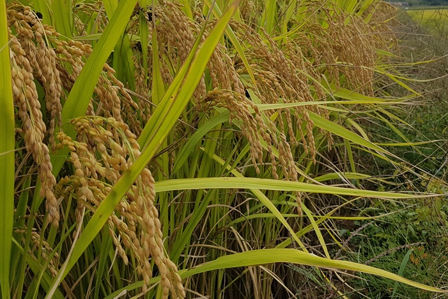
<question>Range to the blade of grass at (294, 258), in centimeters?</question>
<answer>Close to 62.6 cm.</answer>
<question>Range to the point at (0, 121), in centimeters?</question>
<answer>Close to 49.9 cm.</answer>
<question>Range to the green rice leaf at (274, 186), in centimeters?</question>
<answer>Close to 63.0 cm.</answer>
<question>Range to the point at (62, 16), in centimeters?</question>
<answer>Close to 66.4 cm.</answer>
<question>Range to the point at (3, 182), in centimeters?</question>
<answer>Close to 51.1 cm.</answer>
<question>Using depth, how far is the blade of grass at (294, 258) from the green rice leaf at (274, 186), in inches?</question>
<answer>Best guess: 2.7 in.</answer>
